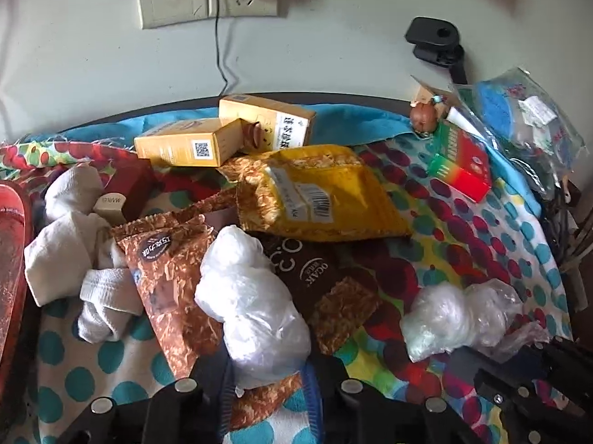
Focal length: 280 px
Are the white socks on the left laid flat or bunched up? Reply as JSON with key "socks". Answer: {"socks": "bunched up"}
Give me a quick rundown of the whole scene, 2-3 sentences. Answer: A cluttered surface covered with a colorful polka-dot cloth sits against a pale wall with an outlet. On it are snack bags, small boxes, white socks and crumpled translucent plastic. Black gripper parts show along the bottom edge.
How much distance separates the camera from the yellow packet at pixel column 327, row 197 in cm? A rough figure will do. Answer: 17cm
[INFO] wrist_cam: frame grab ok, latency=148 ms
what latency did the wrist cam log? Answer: The wrist cam logged a latency of 148 ms.
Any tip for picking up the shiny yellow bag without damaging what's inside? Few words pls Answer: Grip gently, don't crush it.
